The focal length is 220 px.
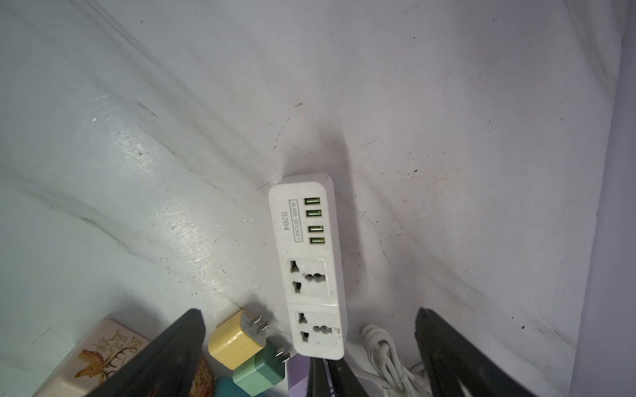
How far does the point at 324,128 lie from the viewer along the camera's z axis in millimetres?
195

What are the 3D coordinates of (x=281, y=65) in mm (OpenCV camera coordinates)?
(-26, -96, 176)

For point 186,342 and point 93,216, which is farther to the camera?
point 93,216

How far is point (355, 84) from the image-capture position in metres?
0.188

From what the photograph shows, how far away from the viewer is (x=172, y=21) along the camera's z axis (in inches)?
6.20

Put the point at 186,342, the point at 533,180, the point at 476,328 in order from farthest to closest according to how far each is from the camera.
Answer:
the point at 476,328 → the point at 533,180 → the point at 186,342

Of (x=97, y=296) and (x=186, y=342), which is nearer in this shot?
(x=186, y=342)

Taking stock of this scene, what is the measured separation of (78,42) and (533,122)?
15.45 inches

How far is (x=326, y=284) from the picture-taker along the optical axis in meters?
0.189

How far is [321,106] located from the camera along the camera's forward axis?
189 mm

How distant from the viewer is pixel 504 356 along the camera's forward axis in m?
0.343

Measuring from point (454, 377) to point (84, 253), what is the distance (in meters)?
0.285

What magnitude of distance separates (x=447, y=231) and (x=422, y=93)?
5.68 inches

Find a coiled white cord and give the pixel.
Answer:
[385,357]

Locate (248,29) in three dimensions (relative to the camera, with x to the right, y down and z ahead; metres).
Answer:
(-0.049, -0.115, 0.165)

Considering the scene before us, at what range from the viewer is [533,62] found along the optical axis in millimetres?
204

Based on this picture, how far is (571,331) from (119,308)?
2.038 feet

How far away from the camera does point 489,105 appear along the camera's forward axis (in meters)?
0.211
